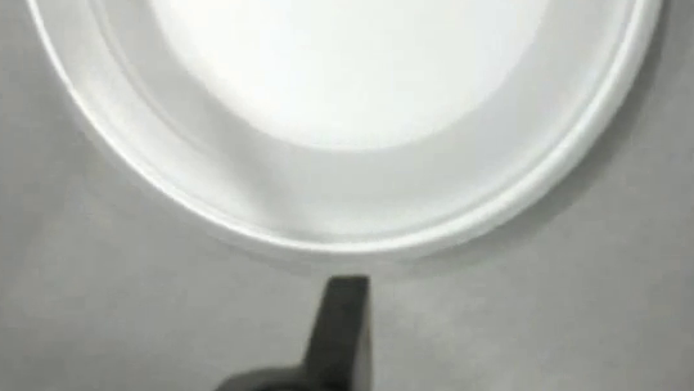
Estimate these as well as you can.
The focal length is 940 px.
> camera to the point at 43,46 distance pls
Around 346 mm
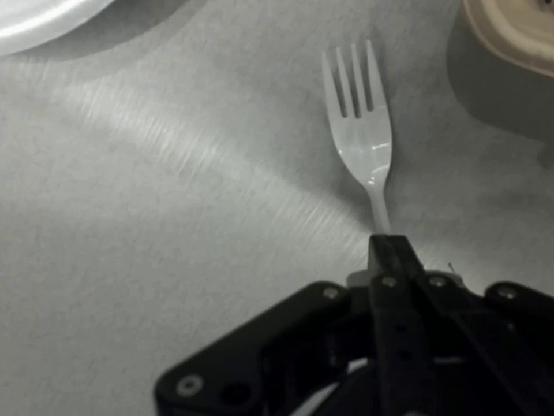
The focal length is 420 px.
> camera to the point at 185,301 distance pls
Around 209 mm
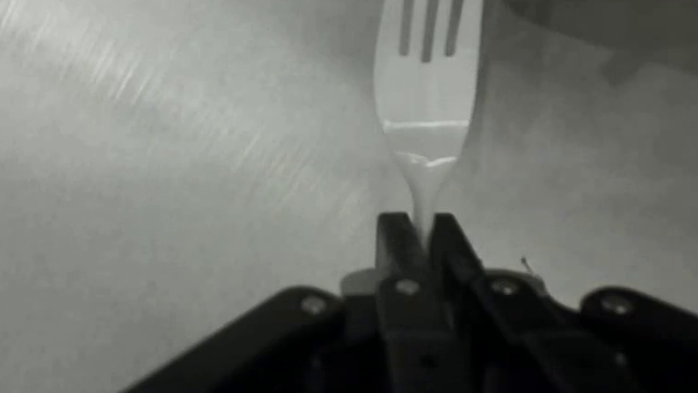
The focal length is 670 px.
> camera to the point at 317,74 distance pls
Around 213 mm
